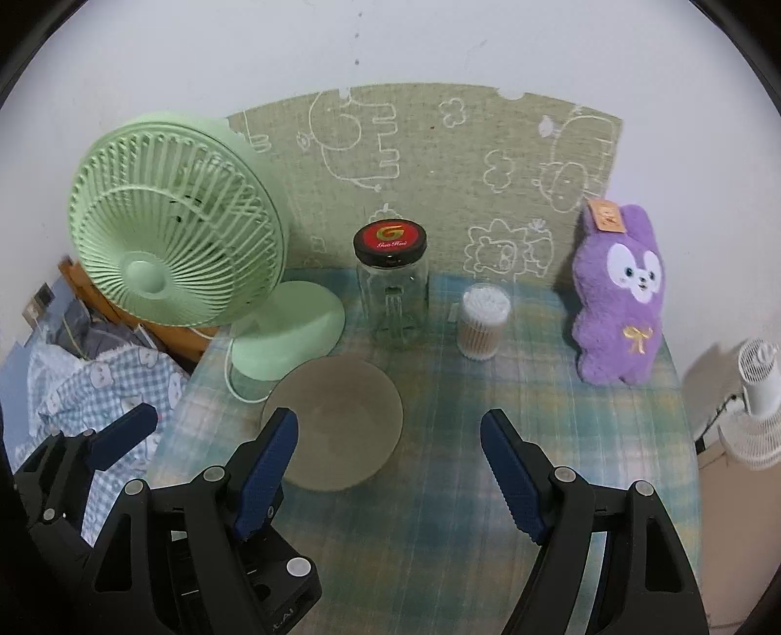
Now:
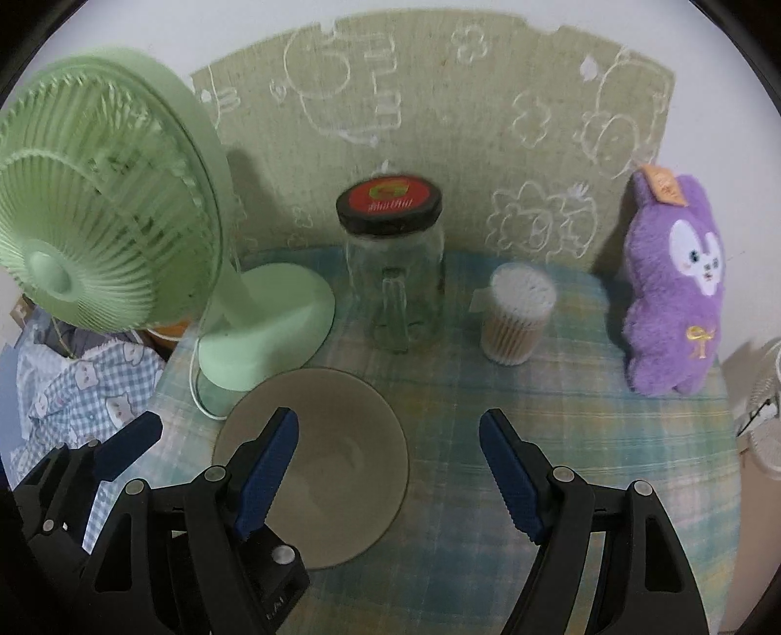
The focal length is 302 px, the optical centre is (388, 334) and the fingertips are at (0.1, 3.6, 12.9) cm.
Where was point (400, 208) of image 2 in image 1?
[398, 246]
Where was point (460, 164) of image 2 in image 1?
[443, 207]
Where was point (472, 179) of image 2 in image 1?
[452, 219]
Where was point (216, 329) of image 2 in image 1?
[247, 333]
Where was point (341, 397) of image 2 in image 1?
[357, 375]
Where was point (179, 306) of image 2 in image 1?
[236, 310]
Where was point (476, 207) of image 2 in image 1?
[455, 240]
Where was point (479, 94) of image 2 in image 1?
[459, 152]
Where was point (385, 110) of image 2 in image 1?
[387, 163]
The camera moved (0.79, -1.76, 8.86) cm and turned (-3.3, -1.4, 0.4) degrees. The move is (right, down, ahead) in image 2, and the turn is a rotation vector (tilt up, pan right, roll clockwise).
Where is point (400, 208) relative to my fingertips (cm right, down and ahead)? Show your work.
In image 1: (398, 246)
Lens distortion: too large to triangulate
Depth by eye: about 17.2 cm
Right of the camera: about 0.7 cm
Down from the camera: about -7.7 cm
From the fingertips = (right, down, depth) - fingertips = (0.7, -7.7, 17.2) - (0.1, 3.6, 12.9) = (0.6, -11.3, 4.3) cm
Between the fingers? no
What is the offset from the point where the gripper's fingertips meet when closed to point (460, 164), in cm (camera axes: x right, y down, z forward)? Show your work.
In image 1: (443, 207)
Lens distortion: too large to triangulate
Depth by eye: about 24.8 cm
Right of the camera: about 6.8 cm
Down from the camera: about -16.2 cm
From the fingertips = (right, down, depth) - fingertips = (6.8, -16.2, 24.8) - (0.1, 3.6, 12.9) = (6.7, -19.8, 11.9) cm
Between the fingers? no
